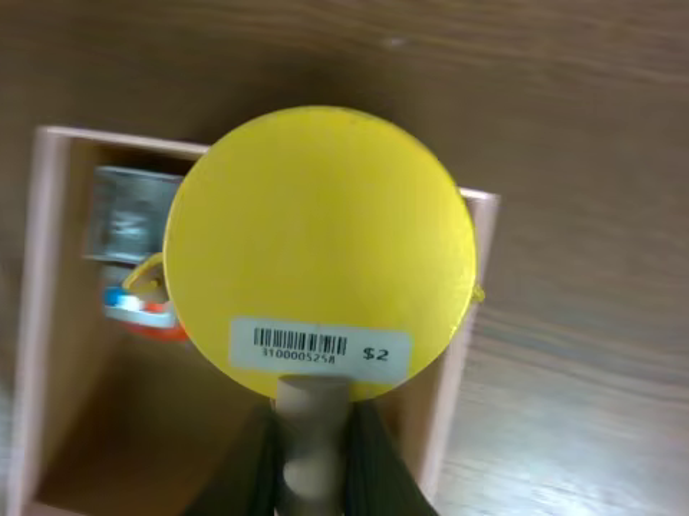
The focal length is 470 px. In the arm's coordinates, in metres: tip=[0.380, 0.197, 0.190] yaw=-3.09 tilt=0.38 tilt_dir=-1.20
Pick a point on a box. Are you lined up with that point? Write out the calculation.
Box: pixel (132, 413)
Spot straight below the gripper: (336, 289)
Gap right in the image ~ -0.134 m
Gap up in the image ~ -0.086 m
Image right, in the arm's axes = (cos(yaw), sin(yaw)) = (cos(-3.09), sin(-3.09)) = (-0.999, -0.052)
Image up, in the arm's axes = (-sin(yaw), cos(yaw)) = (0.052, -0.999)
Move = gap right * image right + gap up * image up = -0.134 * (-0.999, -0.052) + (-0.086) * (0.052, -0.999) = (0.129, 0.093) m
New position = tip + move = (0.380, 0.197) + (0.129, 0.093) = (0.509, 0.290) m
Distance to move = sqrt(0.129**2 + 0.093**2) = 0.159 m
Lined up (within 0.02 m)? 0.159 >= 0.02, so no
